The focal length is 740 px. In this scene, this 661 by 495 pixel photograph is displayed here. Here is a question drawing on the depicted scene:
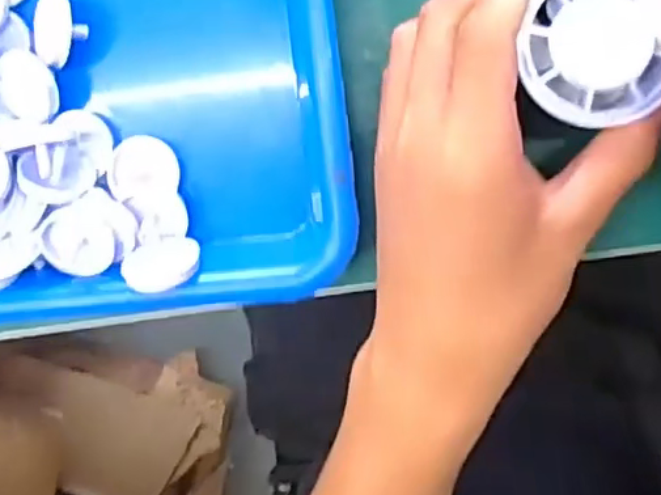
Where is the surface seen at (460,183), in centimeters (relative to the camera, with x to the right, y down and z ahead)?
(4.1, -2.1, 23.7)

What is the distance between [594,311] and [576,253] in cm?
22.1

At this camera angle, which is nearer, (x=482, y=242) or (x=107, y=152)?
(x=482, y=242)

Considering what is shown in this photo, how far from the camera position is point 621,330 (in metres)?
0.453

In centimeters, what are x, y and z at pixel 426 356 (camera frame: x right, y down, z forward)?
(3.2, 3.5, 26.3)

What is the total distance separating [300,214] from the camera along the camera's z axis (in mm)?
312

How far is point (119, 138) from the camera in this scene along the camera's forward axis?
1.028 feet

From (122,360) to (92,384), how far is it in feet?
0.416

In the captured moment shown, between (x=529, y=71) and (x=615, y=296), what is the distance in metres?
0.252

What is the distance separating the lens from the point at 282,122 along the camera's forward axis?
308mm

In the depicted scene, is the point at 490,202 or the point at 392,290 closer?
the point at 490,202

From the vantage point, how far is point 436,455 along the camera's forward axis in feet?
0.885

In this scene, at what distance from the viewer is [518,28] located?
0.239 meters

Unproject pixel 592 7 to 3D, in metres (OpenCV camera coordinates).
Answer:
(0.087, -0.081, 0.238)

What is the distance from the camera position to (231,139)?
31.2cm

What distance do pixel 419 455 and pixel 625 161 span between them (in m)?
0.121

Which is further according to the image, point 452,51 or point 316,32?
point 316,32

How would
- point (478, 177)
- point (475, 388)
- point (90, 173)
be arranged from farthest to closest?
point (90, 173) > point (475, 388) > point (478, 177)

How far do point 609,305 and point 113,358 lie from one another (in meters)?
0.766

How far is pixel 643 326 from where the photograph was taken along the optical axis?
0.450m

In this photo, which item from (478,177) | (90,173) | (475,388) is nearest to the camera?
(478,177)

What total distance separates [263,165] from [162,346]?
832 millimetres

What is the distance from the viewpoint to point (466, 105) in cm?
23.8
